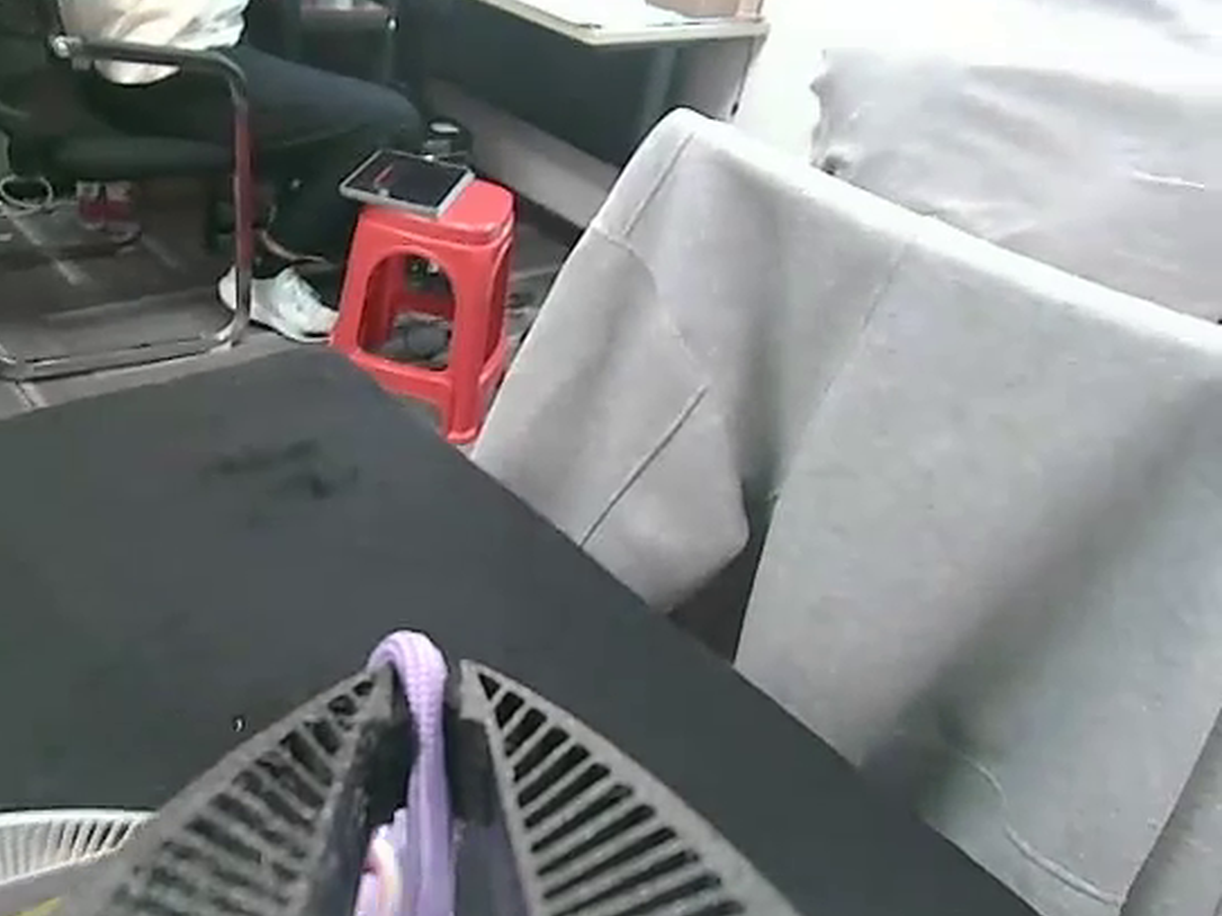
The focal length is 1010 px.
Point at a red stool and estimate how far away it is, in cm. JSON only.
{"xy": [469, 239], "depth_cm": 184.4}
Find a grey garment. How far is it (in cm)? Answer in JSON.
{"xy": [964, 437], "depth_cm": 60.3}
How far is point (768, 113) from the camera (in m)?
2.403
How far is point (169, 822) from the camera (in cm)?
10.2
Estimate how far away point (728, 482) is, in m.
0.743
